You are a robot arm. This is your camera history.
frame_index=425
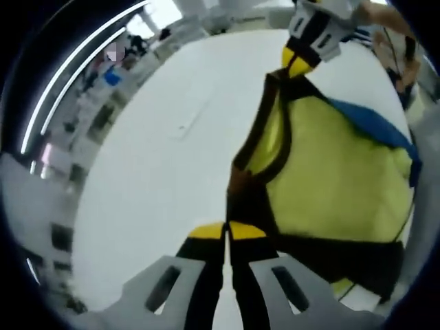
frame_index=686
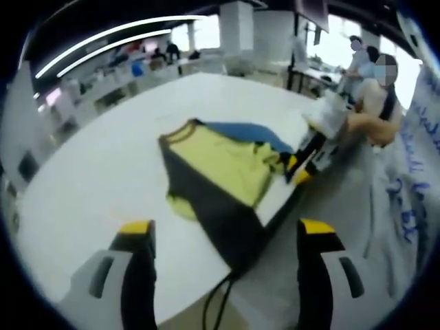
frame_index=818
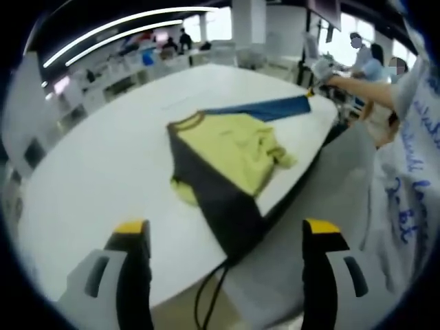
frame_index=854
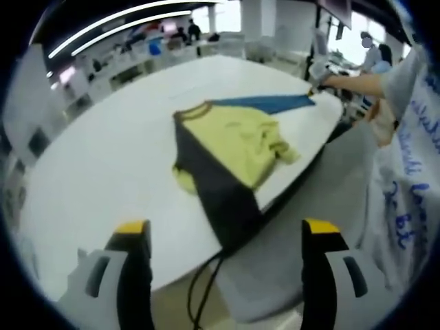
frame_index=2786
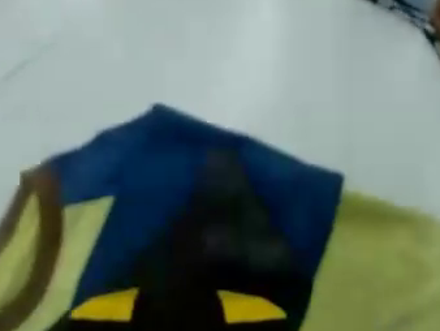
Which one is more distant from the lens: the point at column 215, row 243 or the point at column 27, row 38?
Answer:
point at column 27, row 38
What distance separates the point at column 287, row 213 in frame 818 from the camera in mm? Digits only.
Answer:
269
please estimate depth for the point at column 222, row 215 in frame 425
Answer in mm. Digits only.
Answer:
232
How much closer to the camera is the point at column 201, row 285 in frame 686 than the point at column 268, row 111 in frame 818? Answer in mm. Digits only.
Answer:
335
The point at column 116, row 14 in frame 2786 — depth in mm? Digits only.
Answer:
341
